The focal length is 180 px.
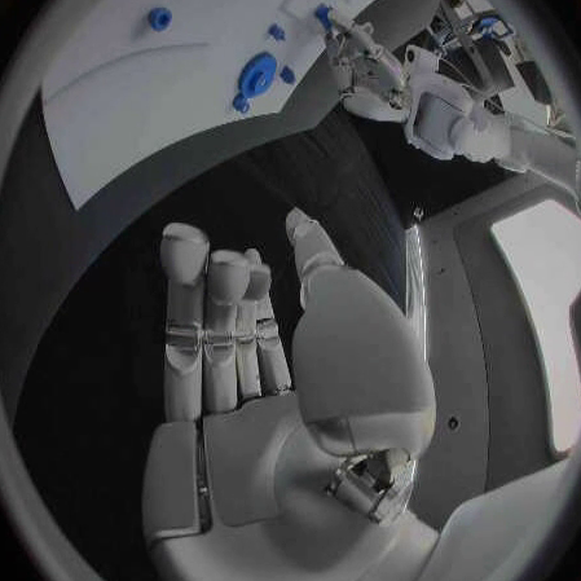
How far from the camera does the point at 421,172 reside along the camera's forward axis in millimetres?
2018

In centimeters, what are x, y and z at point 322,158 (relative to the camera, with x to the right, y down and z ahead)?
(23.3, -76.3, 111.5)

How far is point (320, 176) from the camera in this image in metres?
1.021

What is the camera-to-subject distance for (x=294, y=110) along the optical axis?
0.369 metres

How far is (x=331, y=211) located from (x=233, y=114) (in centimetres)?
87.7

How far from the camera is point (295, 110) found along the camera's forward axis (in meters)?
0.373

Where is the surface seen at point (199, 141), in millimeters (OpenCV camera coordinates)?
(-140, -184, 212)

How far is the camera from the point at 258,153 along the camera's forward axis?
28.18 inches

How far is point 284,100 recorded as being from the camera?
0.276 metres

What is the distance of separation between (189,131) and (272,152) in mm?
741

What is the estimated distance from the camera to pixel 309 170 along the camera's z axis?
966 millimetres

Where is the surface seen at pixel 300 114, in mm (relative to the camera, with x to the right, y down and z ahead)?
(30, -417, 418)

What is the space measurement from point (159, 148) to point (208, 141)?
10.8cm

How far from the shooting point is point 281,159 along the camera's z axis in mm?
818

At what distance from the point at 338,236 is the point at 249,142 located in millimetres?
733

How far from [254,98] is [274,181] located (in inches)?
22.09

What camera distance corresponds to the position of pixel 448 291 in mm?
1463
